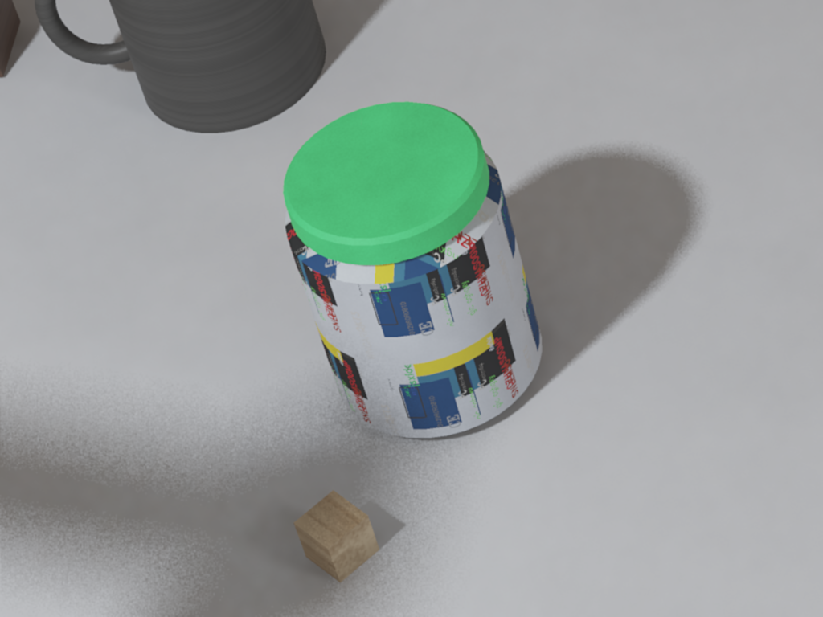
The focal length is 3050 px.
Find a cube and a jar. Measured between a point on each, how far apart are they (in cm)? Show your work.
Cube: pixel (337, 536), depth ≈ 121.2 cm
Jar: pixel (411, 269), depth ≈ 119.5 cm
Gap in the image plane ≈ 11.0 cm
Depth gap = 121.2 − 119.5 = 1.7 cm
Straight-line distance = √(gap in the image plane² + depth gap²) = √(11.0² + 1.7²) = 11.1 cm
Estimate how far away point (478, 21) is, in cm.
144.8
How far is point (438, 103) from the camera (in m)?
1.41
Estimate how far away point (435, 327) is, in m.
1.22
